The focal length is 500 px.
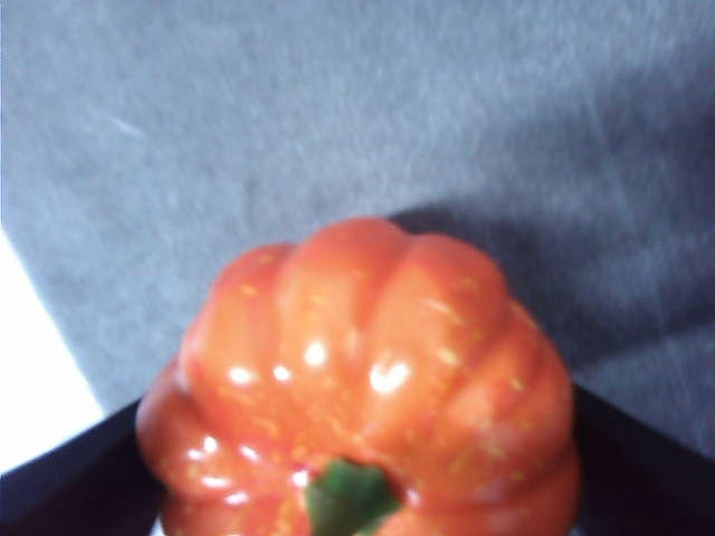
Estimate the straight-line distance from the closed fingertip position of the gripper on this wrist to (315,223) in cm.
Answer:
4.3

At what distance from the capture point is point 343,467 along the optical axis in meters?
0.076

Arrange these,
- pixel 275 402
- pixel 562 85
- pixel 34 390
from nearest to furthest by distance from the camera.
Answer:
pixel 275 402 < pixel 562 85 < pixel 34 390

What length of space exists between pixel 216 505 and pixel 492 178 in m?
0.087

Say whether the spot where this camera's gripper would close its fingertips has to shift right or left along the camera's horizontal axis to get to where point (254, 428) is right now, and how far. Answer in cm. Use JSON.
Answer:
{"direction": "left", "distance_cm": 1.8}

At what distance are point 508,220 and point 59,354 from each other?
0.127m

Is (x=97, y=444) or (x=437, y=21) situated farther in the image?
(x=437, y=21)

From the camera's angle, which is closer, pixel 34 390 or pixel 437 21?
pixel 437 21

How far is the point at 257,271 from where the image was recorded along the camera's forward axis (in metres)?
0.089

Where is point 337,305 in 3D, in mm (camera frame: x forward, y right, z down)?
(79, -4, 6)

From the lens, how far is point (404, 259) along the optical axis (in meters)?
0.086

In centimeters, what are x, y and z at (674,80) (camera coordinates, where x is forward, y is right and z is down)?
(10.8, 6.6, -4.0)

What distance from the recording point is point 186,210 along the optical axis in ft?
0.422

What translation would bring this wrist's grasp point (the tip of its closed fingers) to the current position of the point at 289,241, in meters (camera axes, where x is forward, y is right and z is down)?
(0.003, -0.020, -0.036)

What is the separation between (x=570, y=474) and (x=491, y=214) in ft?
0.192

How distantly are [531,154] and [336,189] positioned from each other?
4.6 centimetres

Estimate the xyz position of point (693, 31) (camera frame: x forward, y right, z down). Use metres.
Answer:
(0.106, 0.069, -0.050)

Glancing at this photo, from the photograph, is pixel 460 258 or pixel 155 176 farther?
pixel 155 176

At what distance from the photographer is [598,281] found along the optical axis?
0.119 meters

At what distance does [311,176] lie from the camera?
12.3cm

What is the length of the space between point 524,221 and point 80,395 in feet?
0.425

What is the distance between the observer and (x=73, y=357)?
14.1 cm

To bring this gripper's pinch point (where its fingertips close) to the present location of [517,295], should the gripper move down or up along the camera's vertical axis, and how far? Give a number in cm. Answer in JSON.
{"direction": "up", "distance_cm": 2.3}

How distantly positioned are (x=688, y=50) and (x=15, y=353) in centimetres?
18.6

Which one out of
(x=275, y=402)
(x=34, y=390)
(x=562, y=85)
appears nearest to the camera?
(x=275, y=402)

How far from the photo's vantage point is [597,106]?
0.111 metres

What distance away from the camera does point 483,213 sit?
119mm
